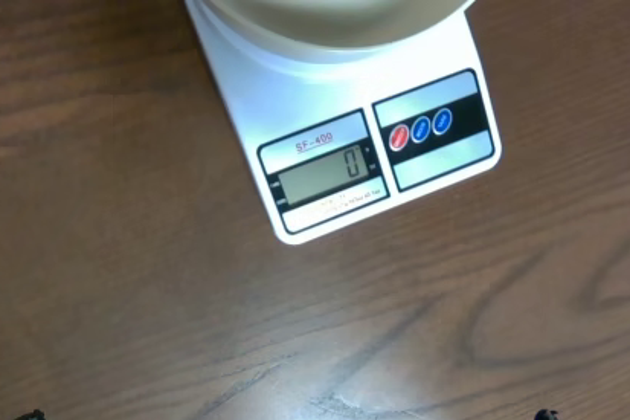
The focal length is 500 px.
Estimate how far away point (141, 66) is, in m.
0.291
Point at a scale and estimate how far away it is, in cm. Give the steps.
Pixel: (366, 129)
Opposite edges: (234, 126), (472, 35)
Span in pixels = √((472 - 234)² + (126 - 35)²) = 255 px
Physical span ≈ 15.3 cm
Distance = focal length × physical span / span in pixels = 500 × 15.3 / 255 = 30.0 cm
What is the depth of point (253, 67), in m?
0.280
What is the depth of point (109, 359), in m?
0.302
